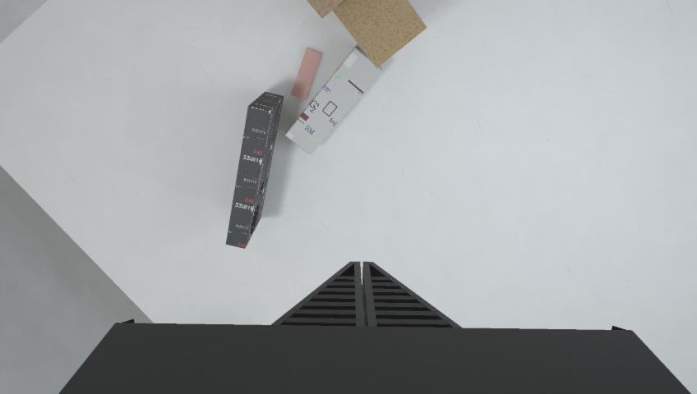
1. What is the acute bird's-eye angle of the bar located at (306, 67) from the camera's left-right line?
69 deg
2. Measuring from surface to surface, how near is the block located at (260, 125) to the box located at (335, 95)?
1.6 cm
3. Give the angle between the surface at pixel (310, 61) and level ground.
0 deg
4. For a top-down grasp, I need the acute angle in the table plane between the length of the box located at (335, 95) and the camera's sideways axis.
50 deg
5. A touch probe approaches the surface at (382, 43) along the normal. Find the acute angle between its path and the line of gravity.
0 deg
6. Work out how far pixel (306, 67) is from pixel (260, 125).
11.6 cm
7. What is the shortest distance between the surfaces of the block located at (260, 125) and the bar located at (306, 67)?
1.1 cm
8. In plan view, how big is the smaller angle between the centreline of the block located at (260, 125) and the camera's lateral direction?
77 deg
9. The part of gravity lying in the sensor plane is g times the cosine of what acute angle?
68 deg
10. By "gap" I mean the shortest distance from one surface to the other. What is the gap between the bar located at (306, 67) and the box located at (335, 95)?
0.6 cm
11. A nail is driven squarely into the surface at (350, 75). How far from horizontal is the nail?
90 deg
